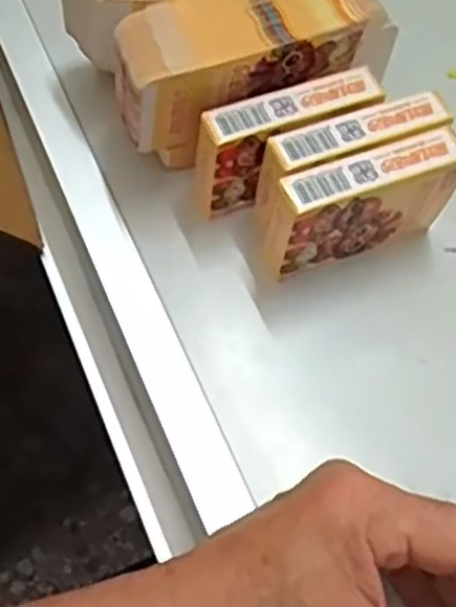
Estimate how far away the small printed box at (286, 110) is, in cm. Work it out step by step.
Opposite edges: (195, 161), (384, 97)
Actual size ≈ 10.1 cm
Size in the image = √((384 − 195)² + (161 − 97)²) = 200 px
Focal length ≈ 800 px
Depth = focal length × actual size / size in the image = 800 × 10.1 / 200 = 40.4 cm
